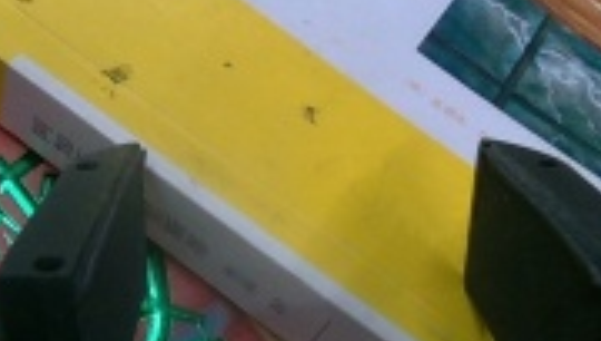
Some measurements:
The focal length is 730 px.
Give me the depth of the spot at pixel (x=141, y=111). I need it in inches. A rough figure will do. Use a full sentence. From the lens, the spot at pixel (x=141, y=111) is about 4 in away.
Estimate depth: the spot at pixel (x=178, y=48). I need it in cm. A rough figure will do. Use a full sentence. From the viewpoint of this photo, the spot at pixel (x=178, y=48) is 10 cm away.
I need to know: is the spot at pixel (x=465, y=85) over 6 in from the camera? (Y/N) N
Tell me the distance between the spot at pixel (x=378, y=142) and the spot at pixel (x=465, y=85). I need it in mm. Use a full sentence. The distance separating the spot at pixel (x=378, y=142) and the spot at pixel (x=465, y=85) is roughly 27 mm.
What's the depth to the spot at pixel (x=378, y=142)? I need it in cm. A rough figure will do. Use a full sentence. Measured from the camera, the spot at pixel (x=378, y=142) is 11 cm away.
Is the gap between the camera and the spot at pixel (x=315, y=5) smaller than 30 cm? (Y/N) Y
